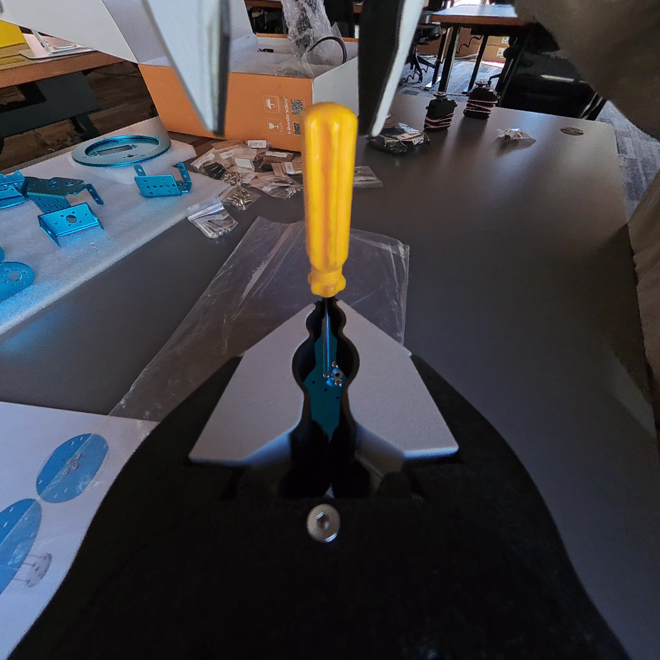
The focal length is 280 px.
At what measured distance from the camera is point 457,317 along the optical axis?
22.6 cm

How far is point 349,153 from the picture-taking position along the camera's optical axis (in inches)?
3.23

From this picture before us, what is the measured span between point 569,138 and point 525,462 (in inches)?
22.16

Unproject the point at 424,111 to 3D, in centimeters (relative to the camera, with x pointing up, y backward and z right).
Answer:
(42.2, -53.5, 18.2)

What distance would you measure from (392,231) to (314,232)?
22.1cm

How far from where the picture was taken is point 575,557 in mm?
135

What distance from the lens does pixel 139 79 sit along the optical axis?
3.614 meters

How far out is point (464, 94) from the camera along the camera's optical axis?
307.6cm

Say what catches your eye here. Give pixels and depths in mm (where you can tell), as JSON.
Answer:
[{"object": "yellow-handled plastic screwdriver", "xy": [329, 200], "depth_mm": 90}, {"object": "open orange-and-white cardboard box", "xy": [246, 100], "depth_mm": 390}, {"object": "dark grey matt counter", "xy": [500, 250], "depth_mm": 278}, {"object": "white foam sheet", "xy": [117, 229], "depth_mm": 294}, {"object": "clear plastic sleeve", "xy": [271, 271]}]

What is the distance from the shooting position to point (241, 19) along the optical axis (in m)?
0.582

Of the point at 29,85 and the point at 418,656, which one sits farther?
the point at 29,85

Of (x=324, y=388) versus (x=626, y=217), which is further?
(x=626, y=217)

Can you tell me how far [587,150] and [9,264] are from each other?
72.3cm

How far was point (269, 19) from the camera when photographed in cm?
241.5

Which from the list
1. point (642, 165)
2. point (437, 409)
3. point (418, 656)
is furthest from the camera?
point (642, 165)

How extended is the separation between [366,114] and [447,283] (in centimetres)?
18.8

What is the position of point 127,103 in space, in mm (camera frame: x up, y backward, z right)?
(2456, -3009, -2198)

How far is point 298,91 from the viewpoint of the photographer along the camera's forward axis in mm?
357
